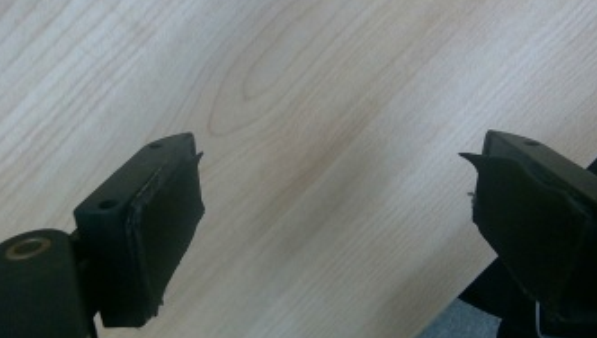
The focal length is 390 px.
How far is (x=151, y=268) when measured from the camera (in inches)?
3.05

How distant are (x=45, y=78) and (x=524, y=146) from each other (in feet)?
0.605

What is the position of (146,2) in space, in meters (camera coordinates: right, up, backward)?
(-0.064, 0.070, -0.166)

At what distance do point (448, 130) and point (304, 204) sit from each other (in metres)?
0.070

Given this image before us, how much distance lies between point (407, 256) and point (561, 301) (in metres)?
0.101

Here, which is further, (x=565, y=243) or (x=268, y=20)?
(x=268, y=20)

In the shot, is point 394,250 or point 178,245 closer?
point 178,245

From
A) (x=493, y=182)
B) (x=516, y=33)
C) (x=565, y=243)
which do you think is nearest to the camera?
(x=565, y=243)

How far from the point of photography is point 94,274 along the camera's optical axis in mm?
74

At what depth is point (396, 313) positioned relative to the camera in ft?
0.577

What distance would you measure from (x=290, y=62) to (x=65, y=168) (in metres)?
0.109

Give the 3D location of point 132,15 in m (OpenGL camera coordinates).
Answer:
(-0.070, 0.065, -0.167)

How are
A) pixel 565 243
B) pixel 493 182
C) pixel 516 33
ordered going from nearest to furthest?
pixel 565 243 → pixel 493 182 → pixel 516 33

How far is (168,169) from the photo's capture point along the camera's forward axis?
0.088m

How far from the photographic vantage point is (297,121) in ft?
0.553

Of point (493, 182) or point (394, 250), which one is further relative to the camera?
point (394, 250)

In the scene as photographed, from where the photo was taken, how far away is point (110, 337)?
0.183m

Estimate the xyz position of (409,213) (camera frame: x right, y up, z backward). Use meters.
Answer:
(0.049, -0.019, -0.171)

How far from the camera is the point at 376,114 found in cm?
16.7

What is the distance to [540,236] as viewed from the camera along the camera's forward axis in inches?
3.10

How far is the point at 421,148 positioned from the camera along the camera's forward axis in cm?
16.7

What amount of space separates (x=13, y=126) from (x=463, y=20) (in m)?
0.199
